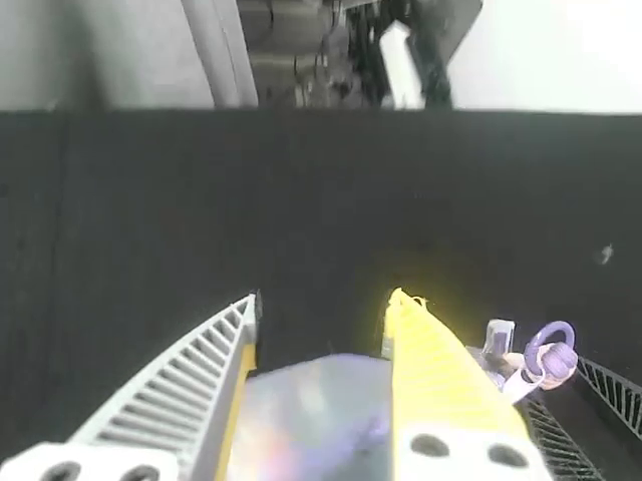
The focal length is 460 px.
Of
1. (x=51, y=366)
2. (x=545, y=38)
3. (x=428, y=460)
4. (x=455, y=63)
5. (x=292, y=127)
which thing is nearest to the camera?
(x=428, y=460)

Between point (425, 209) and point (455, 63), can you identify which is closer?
point (425, 209)

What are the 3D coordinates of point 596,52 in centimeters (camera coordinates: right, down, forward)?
(51.5, -32.7, 81.7)

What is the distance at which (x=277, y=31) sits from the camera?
1431mm

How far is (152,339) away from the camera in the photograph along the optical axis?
0.351 meters

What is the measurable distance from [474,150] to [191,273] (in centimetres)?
30.6

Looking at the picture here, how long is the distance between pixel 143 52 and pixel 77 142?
0.164m

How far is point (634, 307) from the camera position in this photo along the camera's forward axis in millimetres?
421

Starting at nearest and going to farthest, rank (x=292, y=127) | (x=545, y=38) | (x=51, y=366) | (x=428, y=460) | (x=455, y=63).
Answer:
(x=428, y=460) < (x=51, y=366) < (x=292, y=127) < (x=545, y=38) < (x=455, y=63)

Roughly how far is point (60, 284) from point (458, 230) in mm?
343

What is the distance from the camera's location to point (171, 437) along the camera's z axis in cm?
8.0

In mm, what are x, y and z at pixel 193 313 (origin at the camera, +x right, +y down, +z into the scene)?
(-91, 61, 363)

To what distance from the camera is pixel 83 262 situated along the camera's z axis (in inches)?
14.47

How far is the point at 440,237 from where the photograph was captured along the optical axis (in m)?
0.422

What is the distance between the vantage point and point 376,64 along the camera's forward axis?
4.577 feet

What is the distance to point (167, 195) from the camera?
1.311 feet

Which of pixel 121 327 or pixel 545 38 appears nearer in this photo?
pixel 121 327

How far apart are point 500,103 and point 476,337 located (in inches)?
33.32

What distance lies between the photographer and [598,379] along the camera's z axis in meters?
0.379

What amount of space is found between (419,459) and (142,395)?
5.2 cm

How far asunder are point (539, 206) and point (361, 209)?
181mm

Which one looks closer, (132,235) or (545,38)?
(132,235)

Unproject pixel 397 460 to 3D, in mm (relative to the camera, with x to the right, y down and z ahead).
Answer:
(14, 36, 73)
